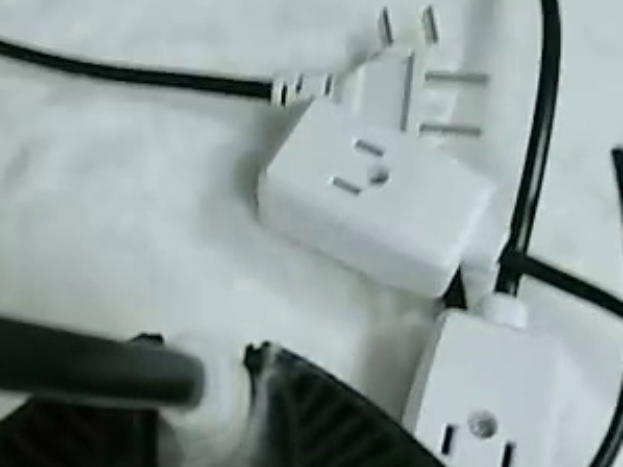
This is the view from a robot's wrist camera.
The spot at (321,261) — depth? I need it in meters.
0.231
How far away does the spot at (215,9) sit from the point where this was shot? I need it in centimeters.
26.1
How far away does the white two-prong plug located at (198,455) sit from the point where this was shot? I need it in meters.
0.119
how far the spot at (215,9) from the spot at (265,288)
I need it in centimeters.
8.5
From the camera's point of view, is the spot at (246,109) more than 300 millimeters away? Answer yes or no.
no
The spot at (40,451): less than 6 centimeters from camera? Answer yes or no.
no
